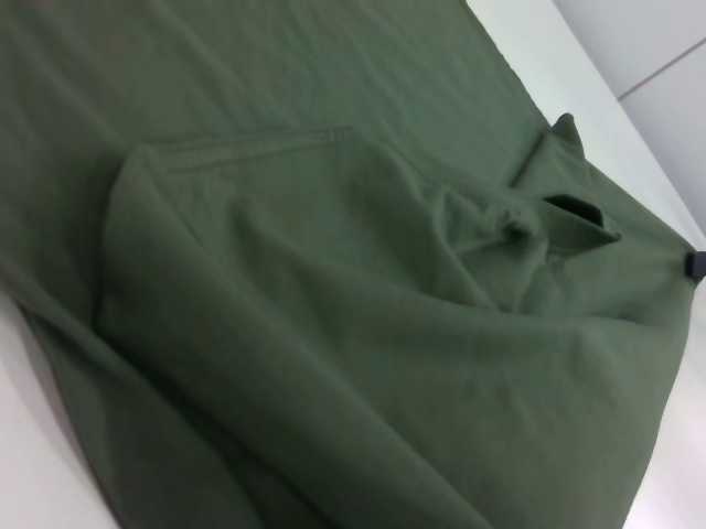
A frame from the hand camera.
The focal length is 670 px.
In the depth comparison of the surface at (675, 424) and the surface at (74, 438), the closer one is the surface at (74, 438).
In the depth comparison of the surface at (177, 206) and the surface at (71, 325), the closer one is the surface at (71, 325).
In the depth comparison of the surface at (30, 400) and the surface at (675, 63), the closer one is the surface at (30, 400).
